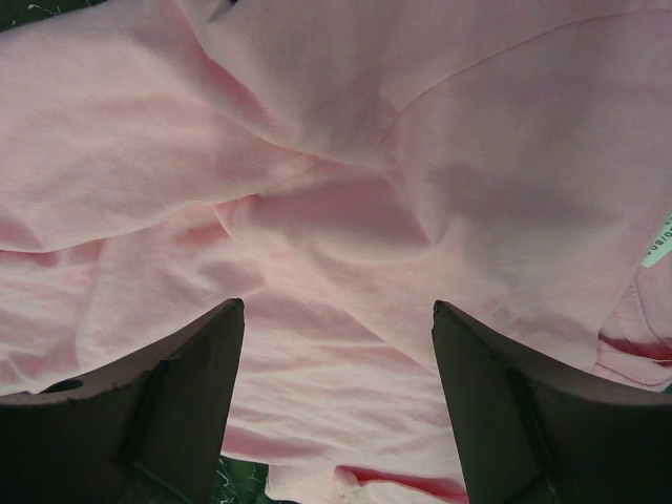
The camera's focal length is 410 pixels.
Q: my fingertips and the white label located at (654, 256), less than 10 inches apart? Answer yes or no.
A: Yes.
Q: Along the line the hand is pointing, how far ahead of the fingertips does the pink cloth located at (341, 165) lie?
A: ~2.3 inches.
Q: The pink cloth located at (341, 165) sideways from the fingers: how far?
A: 0.1 inches right.
